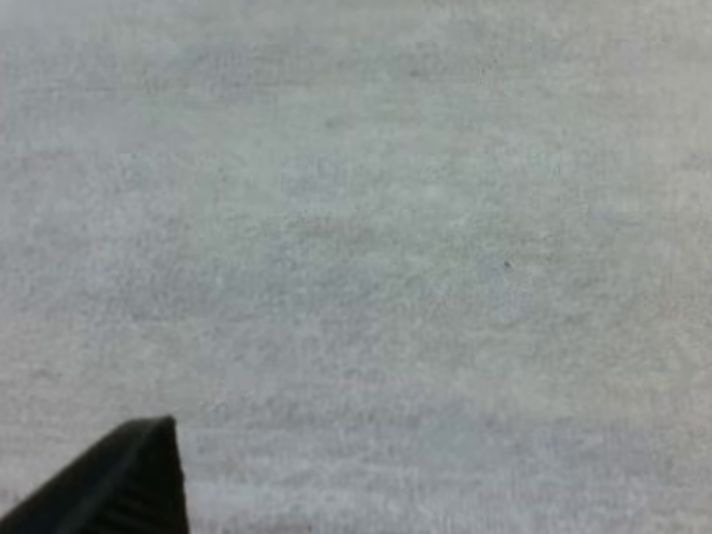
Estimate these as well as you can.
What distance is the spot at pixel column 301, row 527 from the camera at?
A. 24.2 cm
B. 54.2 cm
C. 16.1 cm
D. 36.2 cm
D.

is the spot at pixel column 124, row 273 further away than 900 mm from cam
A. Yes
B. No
B.

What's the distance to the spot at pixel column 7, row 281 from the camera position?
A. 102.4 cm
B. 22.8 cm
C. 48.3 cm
C.

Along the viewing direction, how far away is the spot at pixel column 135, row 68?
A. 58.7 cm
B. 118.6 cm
A.

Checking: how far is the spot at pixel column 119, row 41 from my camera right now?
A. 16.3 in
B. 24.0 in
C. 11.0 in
B.

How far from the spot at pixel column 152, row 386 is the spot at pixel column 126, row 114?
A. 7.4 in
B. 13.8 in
A.

